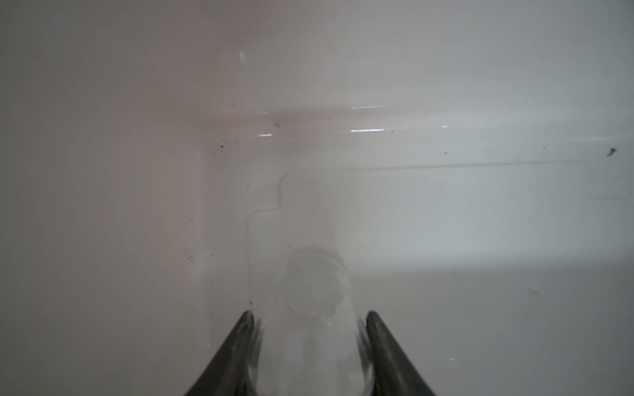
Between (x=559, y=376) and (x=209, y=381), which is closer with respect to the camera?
(x=209, y=381)

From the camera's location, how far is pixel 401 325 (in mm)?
130

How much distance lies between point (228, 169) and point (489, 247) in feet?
0.508

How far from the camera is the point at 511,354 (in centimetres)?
12.8

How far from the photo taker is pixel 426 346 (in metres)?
0.130

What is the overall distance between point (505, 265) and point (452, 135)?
0.075 meters

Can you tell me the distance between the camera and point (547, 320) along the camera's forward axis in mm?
126

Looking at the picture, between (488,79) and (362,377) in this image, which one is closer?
(362,377)

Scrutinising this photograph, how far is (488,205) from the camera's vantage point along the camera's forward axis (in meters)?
0.124

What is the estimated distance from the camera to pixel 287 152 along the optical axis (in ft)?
0.417

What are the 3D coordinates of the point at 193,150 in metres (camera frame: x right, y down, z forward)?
(-0.068, -0.026, 0.130)

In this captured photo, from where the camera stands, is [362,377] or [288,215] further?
[288,215]

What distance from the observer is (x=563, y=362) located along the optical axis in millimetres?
127

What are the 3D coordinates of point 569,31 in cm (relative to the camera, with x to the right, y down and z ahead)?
(13.9, -8.2, 11.8)

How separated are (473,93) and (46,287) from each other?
275mm

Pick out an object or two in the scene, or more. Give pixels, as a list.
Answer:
- clear glass cup (310, 291)

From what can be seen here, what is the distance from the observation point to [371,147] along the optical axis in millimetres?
125

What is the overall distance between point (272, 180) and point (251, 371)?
0.084 m
